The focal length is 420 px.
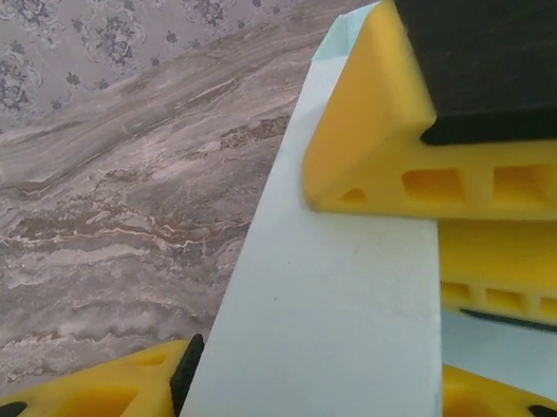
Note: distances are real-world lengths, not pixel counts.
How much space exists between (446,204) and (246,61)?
375 mm

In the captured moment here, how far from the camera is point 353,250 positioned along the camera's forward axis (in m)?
0.078

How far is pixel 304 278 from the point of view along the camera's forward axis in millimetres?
78

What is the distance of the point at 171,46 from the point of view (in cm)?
46.4

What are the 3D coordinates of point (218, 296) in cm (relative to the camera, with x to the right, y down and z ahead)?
(-3.0, 4.4, 20.9)

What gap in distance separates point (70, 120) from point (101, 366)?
0.373m

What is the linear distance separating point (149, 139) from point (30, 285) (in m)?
0.146

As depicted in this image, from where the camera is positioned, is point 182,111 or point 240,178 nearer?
point 240,178

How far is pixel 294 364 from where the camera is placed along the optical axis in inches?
2.61

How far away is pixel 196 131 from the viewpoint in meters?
0.331

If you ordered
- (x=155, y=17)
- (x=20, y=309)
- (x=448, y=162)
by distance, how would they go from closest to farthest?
(x=448, y=162) < (x=20, y=309) < (x=155, y=17)

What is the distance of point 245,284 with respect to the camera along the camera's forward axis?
0.081m

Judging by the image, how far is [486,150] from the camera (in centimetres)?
5.7

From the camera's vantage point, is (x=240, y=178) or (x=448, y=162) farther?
(x=240, y=178)

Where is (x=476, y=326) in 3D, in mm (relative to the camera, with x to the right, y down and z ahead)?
(81, 48, 170)

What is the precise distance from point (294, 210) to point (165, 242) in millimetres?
169

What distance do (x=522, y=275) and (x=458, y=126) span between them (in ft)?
0.145

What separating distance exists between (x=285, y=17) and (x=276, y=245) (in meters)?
0.458

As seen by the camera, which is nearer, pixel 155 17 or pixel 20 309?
pixel 20 309

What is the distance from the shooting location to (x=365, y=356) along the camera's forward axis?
64 millimetres

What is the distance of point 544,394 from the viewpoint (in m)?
0.147

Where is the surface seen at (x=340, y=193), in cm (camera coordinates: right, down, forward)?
(1.2, -0.3, 7.9)

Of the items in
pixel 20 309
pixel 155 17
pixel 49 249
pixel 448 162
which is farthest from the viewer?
pixel 155 17
